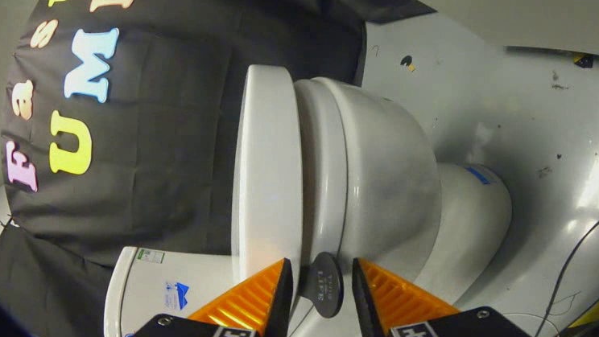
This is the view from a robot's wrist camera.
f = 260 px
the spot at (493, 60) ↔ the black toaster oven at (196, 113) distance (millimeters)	No black toaster oven in this image.
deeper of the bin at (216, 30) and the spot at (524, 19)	No bin in this image.
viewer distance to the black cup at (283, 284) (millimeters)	No black cup visible.
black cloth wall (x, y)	(179, 117)
